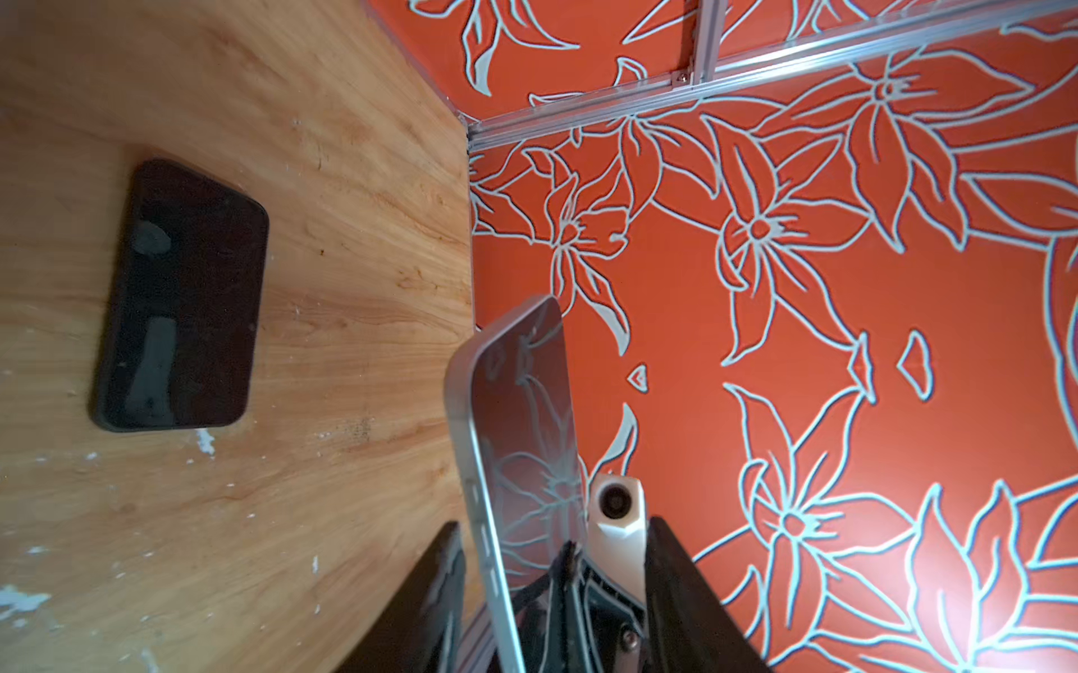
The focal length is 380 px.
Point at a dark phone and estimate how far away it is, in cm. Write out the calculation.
Position in the image: (177, 351)
Opposite edges: (166, 428), (202, 175)
Apparent size = √((202 − 166)² + (428 − 175)²) = 256 px
Actual size ≈ 15.0 cm
Distance from the camera = focal length × actual size / apparent size = 380 × 15.0 / 256 = 22.3 cm
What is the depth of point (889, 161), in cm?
53.7
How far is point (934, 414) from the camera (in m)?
0.50
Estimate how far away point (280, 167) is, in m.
0.31
